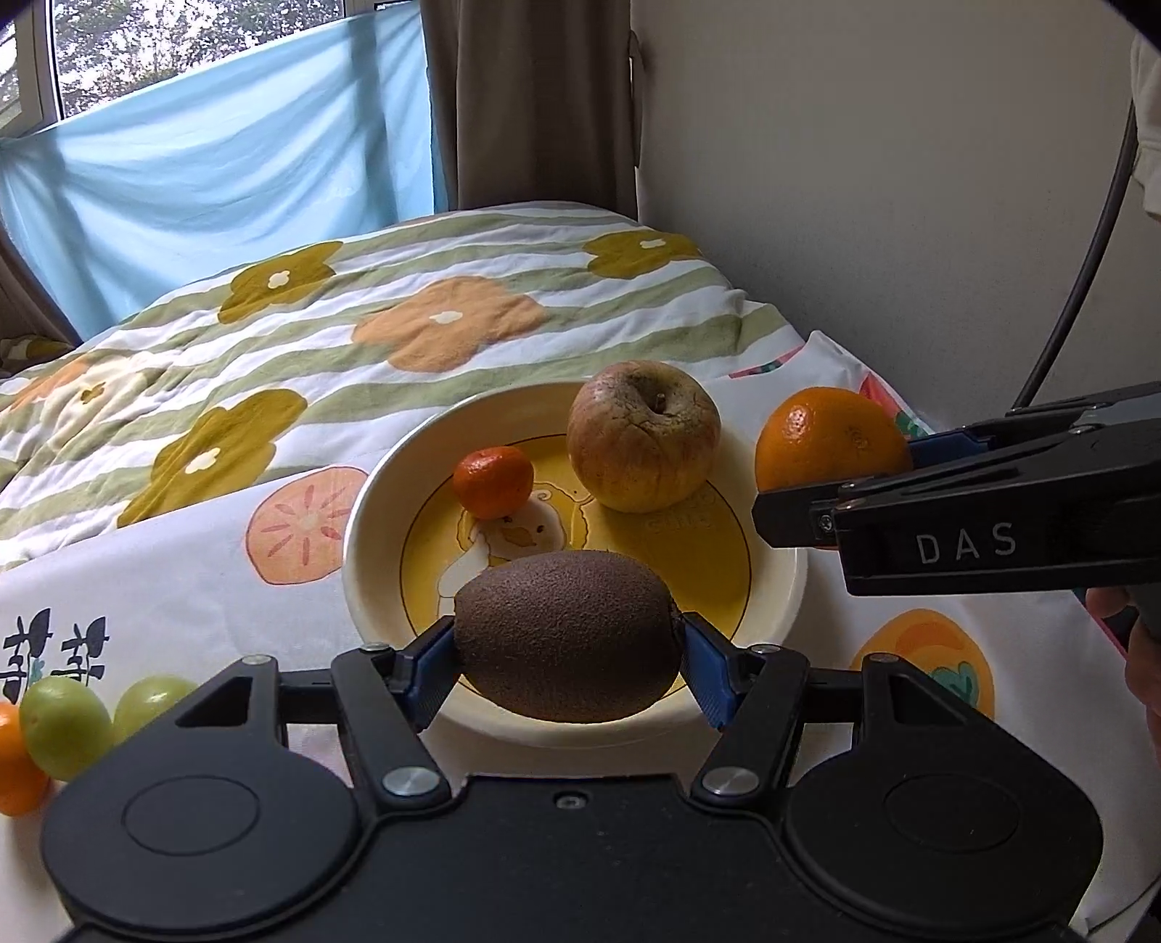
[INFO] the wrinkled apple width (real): 6.7 centimetres.
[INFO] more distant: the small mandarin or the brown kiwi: The small mandarin.
